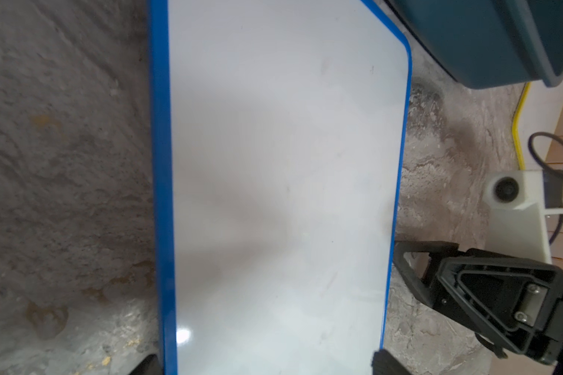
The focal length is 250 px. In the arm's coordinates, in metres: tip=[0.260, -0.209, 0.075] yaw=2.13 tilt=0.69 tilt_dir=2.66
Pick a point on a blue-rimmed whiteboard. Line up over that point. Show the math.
Blue-rimmed whiteboard: pixel (280, 75)
Going straight down, the gripper lands at: (218, 311)
Offset right in the picture ≈ 0.035 m
Offset up in the picture ≈ 0.115 m
Picture right, in the arm's axes = (cos(yaw), sin(yaw)) = (cos(2.13), sin(2.13)) = (-0.531, 0.848)
Picture up, in the arm's axes = (-sin(yaw), cos(yaw)) = (-0.848, -0.531)
Move = offset right · picture right + offset up · picture up = 0.035 · (-0.531, 0.848) + 0.115 · (-0.848, -0.531) = (-0.116, -0.031) m
New position = tip + move = (0.260, -0.209) + (-0.116, -0.031) = (0.144, -0.240) m
Length of the move = √((-0.116)² + (-0.031)²) = 0.120 m
Lined up already (within 0.02 m)? 0.120 ≥ 0.02, so no
